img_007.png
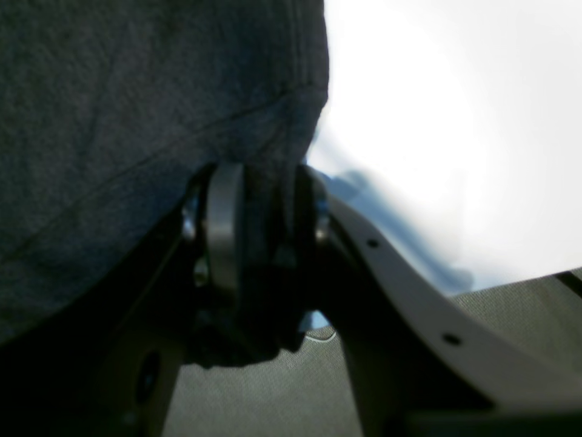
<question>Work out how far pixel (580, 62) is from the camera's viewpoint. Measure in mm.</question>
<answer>98 millimeters</answer>
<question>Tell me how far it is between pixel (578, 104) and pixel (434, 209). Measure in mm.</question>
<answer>48 millimeters</answer>
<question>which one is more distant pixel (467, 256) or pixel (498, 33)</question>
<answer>pixel (467, 256)</answer>
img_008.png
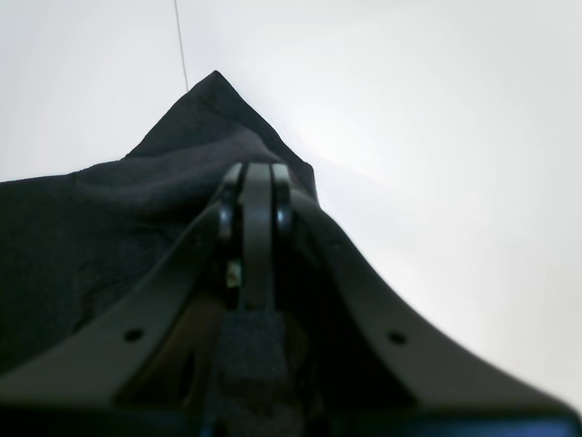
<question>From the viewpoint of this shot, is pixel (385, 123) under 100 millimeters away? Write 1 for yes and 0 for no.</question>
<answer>0</answer>
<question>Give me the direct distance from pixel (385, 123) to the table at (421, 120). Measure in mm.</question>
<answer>24 millimeters</answer>
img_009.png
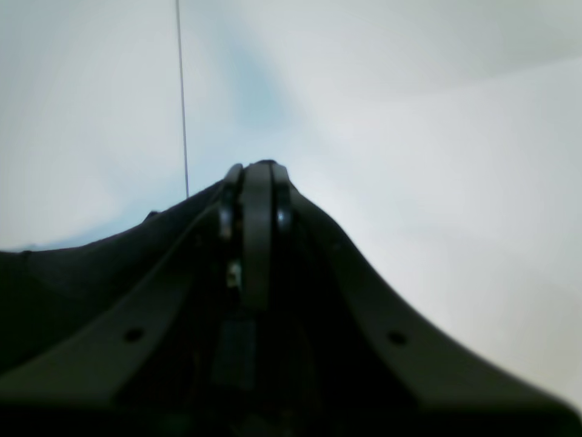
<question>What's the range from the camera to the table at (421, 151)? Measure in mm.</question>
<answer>221 millimeters</answer>
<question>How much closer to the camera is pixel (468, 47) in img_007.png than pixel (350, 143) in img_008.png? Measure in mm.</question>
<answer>148 millimeters</answer>
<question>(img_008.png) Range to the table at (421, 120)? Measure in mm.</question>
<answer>241 millimeters</answer>
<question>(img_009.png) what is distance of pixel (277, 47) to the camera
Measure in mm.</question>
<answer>240 millimeters</answer>
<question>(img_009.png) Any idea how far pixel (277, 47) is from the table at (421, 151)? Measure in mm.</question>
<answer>125 millimeters</answer>
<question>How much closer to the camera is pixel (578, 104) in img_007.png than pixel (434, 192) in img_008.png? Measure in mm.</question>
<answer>133 millimeters</answer>
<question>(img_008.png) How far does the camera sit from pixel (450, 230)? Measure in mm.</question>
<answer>231 millimeters</answer>
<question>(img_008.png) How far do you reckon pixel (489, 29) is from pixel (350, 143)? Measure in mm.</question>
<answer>125 millimeters</answer>
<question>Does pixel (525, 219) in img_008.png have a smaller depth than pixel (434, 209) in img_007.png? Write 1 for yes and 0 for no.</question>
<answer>0</answer>
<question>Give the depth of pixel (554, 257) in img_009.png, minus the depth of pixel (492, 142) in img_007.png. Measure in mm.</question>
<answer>100 millimeters</answer>
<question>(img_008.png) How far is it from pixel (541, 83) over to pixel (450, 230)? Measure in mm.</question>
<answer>117 millimeters</answer>
